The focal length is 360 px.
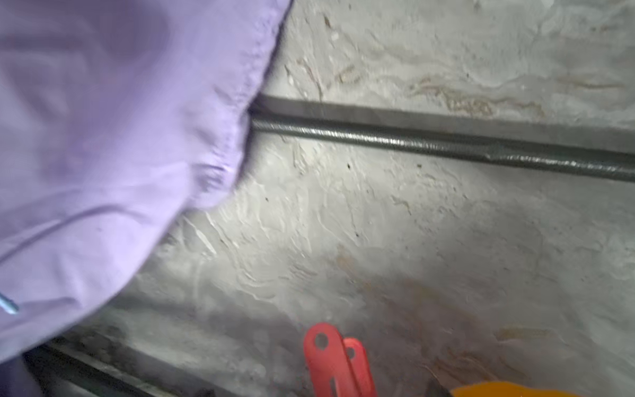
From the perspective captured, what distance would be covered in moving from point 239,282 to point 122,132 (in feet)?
0.365

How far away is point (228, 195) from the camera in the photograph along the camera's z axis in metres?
0.252

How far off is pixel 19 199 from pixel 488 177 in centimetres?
24.1

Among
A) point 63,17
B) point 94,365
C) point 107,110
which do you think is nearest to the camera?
point 63,17

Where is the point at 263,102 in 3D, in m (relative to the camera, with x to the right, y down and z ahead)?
(-0.039, -0.064, 0.258)

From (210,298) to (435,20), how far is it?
225 millimetres

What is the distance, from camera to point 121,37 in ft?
0.611

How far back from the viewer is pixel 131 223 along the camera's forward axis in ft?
0.747

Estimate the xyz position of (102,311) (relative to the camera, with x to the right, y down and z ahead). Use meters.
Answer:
(-0.160, 0.079, 0.266)

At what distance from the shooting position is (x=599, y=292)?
175 mm

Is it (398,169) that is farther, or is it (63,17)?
(398,169)

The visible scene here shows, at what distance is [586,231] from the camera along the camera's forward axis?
0.599 ft

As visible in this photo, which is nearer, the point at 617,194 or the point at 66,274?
the point at 617,194

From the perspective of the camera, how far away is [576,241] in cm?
18.3

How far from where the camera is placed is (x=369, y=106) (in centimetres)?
23.3

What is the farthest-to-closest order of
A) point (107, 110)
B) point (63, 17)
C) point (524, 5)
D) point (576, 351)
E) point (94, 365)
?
1. point (94, 365)
2. point (524, 5)
3. point (107, 110)
4. point (576, 351)
5. point (63, 17)

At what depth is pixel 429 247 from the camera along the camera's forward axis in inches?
8.05

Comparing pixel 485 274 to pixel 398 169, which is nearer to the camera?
pixel 485 274

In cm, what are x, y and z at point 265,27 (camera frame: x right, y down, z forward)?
(-3.7, -11.3, 25.8)

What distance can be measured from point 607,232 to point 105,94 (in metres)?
0.267

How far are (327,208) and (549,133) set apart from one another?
0.436ft

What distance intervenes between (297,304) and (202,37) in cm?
17.1

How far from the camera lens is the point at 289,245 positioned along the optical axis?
0.756 ft
